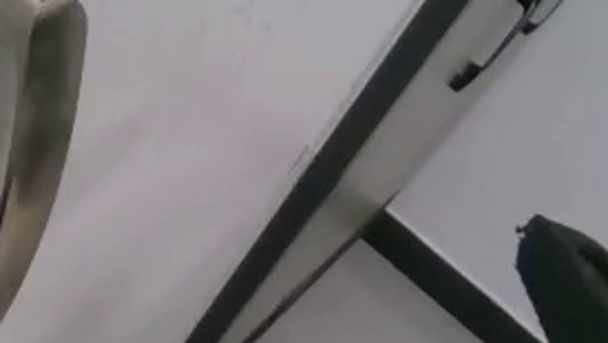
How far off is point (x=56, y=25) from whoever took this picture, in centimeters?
10.4cm
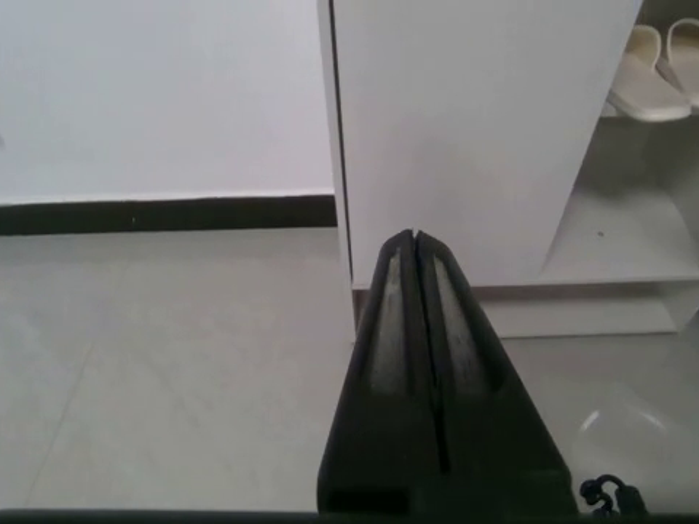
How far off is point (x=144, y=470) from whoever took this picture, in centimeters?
53.1cm
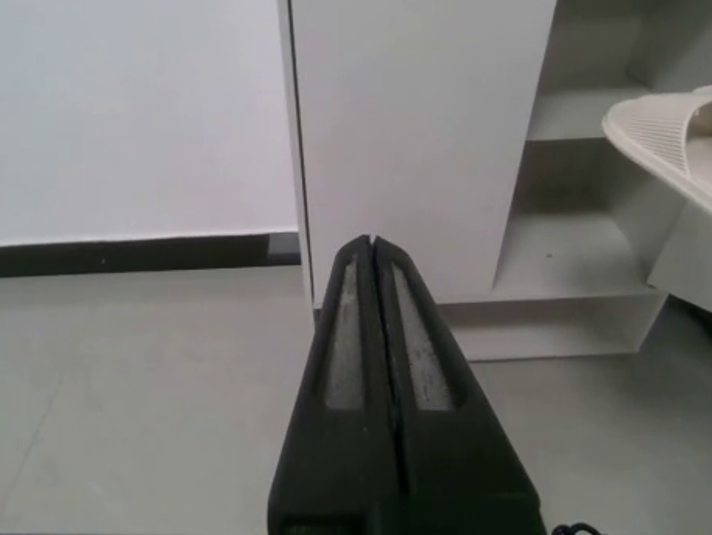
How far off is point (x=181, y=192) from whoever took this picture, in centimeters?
74.4cm
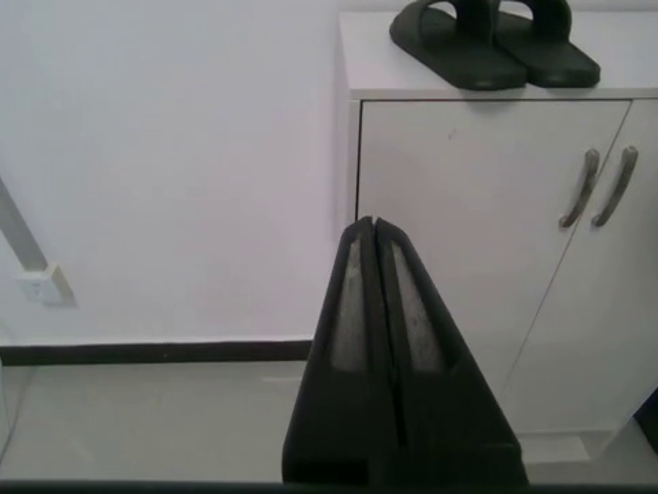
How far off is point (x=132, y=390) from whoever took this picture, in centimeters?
85.9cm
